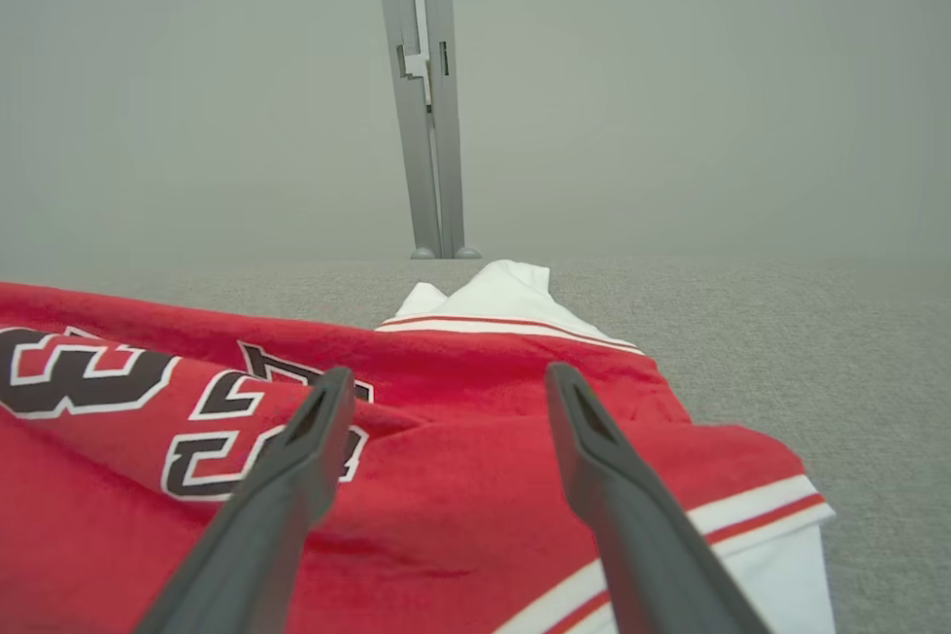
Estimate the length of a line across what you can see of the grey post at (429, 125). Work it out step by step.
Real size ≈ 7.6 cm
Endpoints: (399, 129), (458, 123)
Size in pixels = sqrt((458 - 399)^2 + (129 - 123)^2) = 59 px
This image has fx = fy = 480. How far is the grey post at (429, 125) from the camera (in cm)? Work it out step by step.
Distance = focal length * real size / size in pixels = 480 * 7.6 / 59 = 61.8 cm
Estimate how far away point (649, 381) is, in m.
0.236
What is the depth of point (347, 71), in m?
0.584
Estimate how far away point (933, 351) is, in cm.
25.5
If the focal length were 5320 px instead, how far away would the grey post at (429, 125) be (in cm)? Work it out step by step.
Distance = focal length * real size / size in pixels = 5320 * 7.6 / 59 = 685.3 cm
